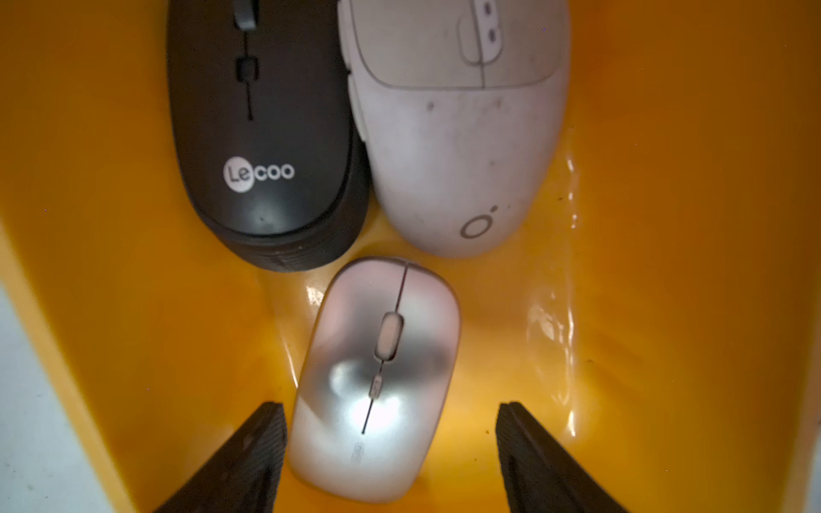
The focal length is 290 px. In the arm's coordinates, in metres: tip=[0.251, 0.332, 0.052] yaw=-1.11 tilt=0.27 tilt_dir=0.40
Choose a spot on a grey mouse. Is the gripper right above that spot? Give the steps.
Grey mouse: at (374, 380)
Spot straight below the gripper: (398, 380)
Error right in the picture ≈ -0.010 m
Error up in the picture ≈ 0.000 m
Picture right, in the arm's axes = (cos(yaw), sin(yaw)) = (cos(-1.11), sin(-1.11)) = (0.445, -0.896)
Picture up, in the arm's axes = (-sin(yaw), cos(yaw)) = (0.896, 0.445)
Move = error right × picture right + error up × picture up = -0.010 × (0.445, -0.896) + 0.000 × (0.896, 0.445) = (-0.004, 0.009) m
Goal = tip + move = (0.251, 0.332) + (-0.004, 0.009) = (0.247, 0.341) m
Length of the move = √((-0.004)² + 0.009²) = 0.010 m
Lined up (within 0.02 m)? 0.010 < 0.02, so yes
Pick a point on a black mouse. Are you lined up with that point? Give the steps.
Black mouse: at (272, 157)
Spot straight below the gripper: (398, 380)
Error right in the picture ≈ -0.040 m
Error up in the picture ≈ 0.078 m
Picture right, in the arm's axes = (cos(yaw), sin(yaw)) = (cos(-1.11), sin(-1.11)) = (0.445, -0.896)
Picture up, in the arm's axes = (-sin(yaw), cos(yaw)) = (0.896, 0.445)
Move = error right × picture right + error up × picture up = -0.040 × (0.445, -0.896) + 0.078 × (0.896, 0.445) = (0.052, 0.071) m
Goal = tip + move = (0.251, 0.332) + (0.052, 0.071) = (0.303, 0.403) m
Length of the move = √(0.052² + 0.071²) = 0.088 m
Lined up (within 0.02 m)? 0.088 ≥ 0.02, so no
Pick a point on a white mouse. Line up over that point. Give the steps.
White mouse: at (460, 68)
Spot straight below the gripper: (398, 380)
Error right in the picture ≈ 0.014 m
Error up in the picture ≈ 0.097 m
Picture right, in the arm's axes = (cos(yaw), sin(yaw)) = (cos(-1.11), sin(-1.11)) = (0.445, -0.896)
Picture up, in the arm's axes = (-sin(yaw), cos(yaw)) = (0.896, 0.445)
Move = error right × picture right + error up × picture up = 0.014 × (0.445, -0.896) + 0.097 × (0.896, 0.445) = (0.093, 0.031) m
Goal = tip + move = (0.251, 0.332) + (0.093, 0.031) = (0.344, 0.363) m
Length of the move = √(0.093² + 0.031²) = 0.098 m
Already lined up (within 0.02 m)? 0.098 ≥ 0.02, so no
